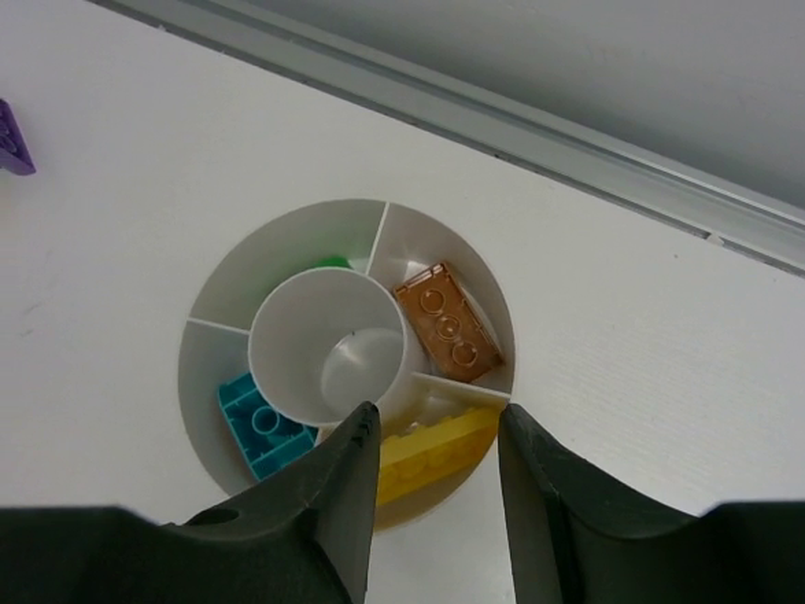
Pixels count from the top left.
To line up with the round white dish seen at <189, 378>, the gripper must shift left.
The lateral move that lines the hand up with the metal rail seen at <549, 137> is 7.6 cm right.
The axial distance from the jaws to the round white dish seen at <189, 378> is 6.3 cm.
The yellow lego seen at <439, 448> sits 9.3 cm from the gripper's fingertips.
